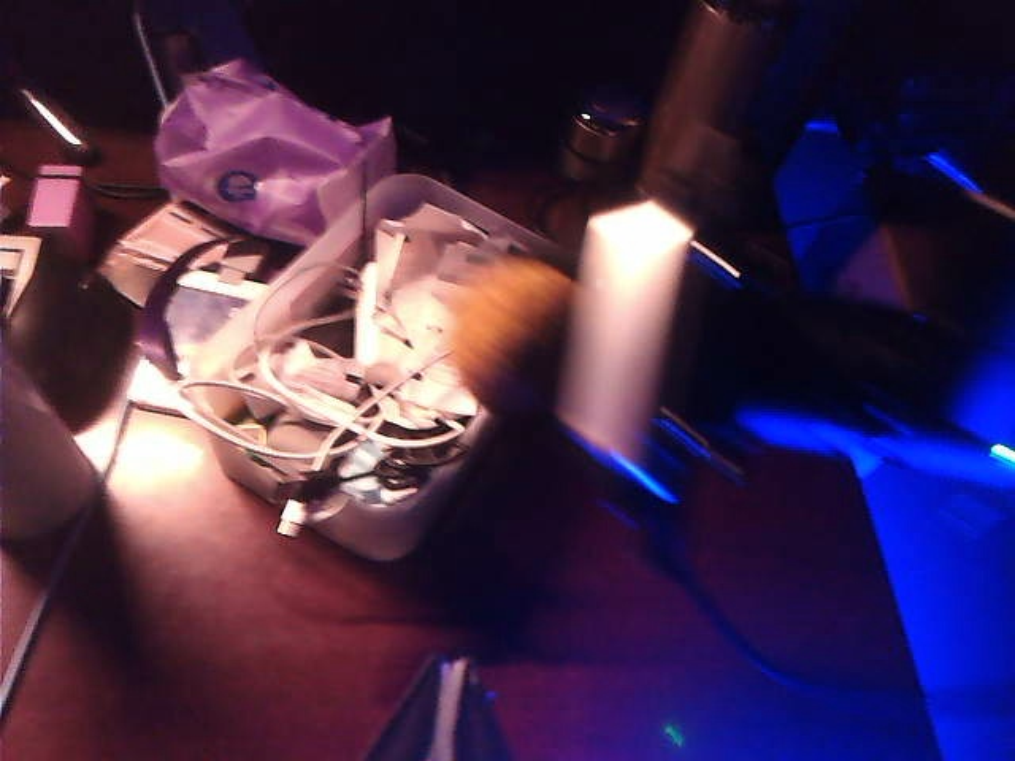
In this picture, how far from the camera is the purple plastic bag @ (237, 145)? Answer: 484 millimetres
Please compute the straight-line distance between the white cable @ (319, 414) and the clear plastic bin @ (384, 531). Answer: 75 millimetres
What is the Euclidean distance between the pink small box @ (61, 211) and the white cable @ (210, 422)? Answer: 228 millimetres
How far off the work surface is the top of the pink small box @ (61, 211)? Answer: 39 millimetres
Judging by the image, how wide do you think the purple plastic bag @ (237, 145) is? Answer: 95 millimetres
